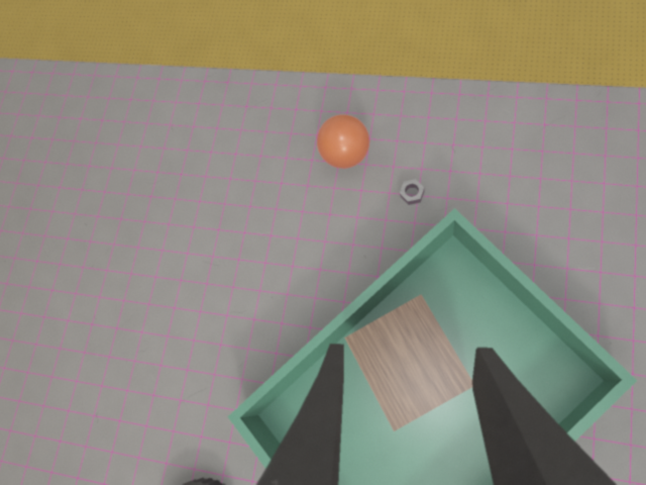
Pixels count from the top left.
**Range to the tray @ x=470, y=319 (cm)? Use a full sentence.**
In camera coordinates, the tray @ x=470, y=319 has a depth of 35.7 centimeters.

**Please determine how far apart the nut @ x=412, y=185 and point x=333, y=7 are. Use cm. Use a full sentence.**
The nut @ x=412, y=185 and point x=333, y=7 sit about 126.3 centimeters from each other.

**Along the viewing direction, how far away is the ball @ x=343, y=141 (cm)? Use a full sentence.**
The z-distance from the camera to the ball @ x=343, y=141 is 37.5 centimeters.

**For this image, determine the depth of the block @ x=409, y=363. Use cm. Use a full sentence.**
Judging by eye, the block @ x=409, y=363 is 30.9 centimeters from the camera.

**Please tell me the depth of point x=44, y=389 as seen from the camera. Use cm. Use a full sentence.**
The range from the camera to point x=44, y=389 is 41.5 centimeters.

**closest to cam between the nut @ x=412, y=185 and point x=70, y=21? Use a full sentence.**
In the comparison between the nut @ x=412, y=185 and point x=70, y=21, the closer to the camera is the nut @ x=412, y=185.

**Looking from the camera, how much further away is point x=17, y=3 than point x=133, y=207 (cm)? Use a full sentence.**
How much farther point x=17, y=3 is than point x=133, y=207 from the camera: 130.5 centimeters.

